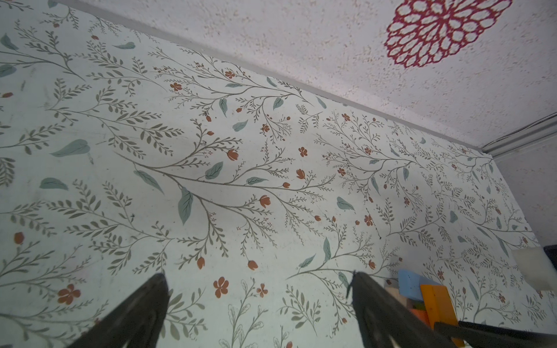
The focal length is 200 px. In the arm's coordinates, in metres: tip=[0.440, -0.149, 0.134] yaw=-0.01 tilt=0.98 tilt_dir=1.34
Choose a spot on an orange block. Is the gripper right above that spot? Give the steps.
Orange block: pixel (438, 302)
Spot straight below the gripper: (220, 283)
Offset right in the image ≈ 0.252 m
Offset up in the image ≈ -0.021 m
Image right, in the arm's axes = (cos(yaw), sin(yaw)) = (cos(-0.01), sin(-0.01)) = (1.000, -0.010)
Image up, in the arm's axes = (-sin(yaw), cos(yaw)) = (0.010, 1.000)
Move = offset right × image right + offset up × image up = 0.252 × (1.000, -0.010) + (-0.021) × (0.010, 1.000) = (0.252, -0.024) m
New position = tip + move = (0.440, -0.149) + (0.252, -0.024) = (0.692, -0.173) m
Length of the move = √(0.252² + (-0.024)²) = 0.253 m
Lined up (within 0.02 m)? 0.253 ≥ 0.02, so no
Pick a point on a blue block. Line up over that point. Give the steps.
Blue block: pixel (410, 280)
Spot straight below the gripper: (220, 283)
Offset right in the image ≈ 0.238 m
Offset up in the image ≈ 0.000 m
Image right, in the arm's axes = (cos(yaw), sin(yaw)) = (cos(-0.01), sin(-0.01)) = (1.000, -0.010)
Image up, in the arm's axes = (-sin(yaw), cos(yaw)) = (0.010, 1.000)
Move = offset right × image right + offset up × image up = 0.238 × (1.000, -0.010) + 0.000 × (0.010, 1.000) = (0.238, -0.002) m
New position = tip + move = (0.440, -0.149) + (0.238, -0.002) = (0.678, -0.151) m
Length of the move = √(0.238² + (-0.002)²) = 0.238 m
Lined up already (within 0.02 m)? 0.238 ≥ 0.02, so no
